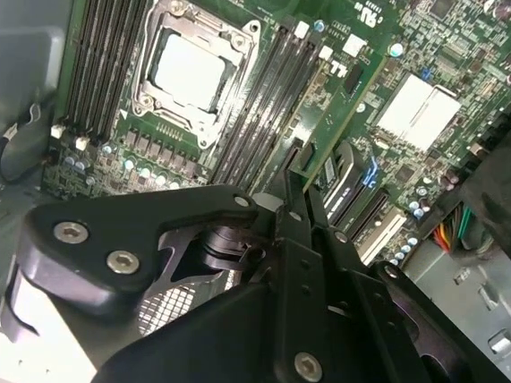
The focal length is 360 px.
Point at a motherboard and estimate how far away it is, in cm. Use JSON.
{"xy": [375, 97], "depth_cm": 25.7}
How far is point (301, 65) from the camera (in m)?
0.248
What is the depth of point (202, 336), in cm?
6.8
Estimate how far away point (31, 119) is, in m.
0.261
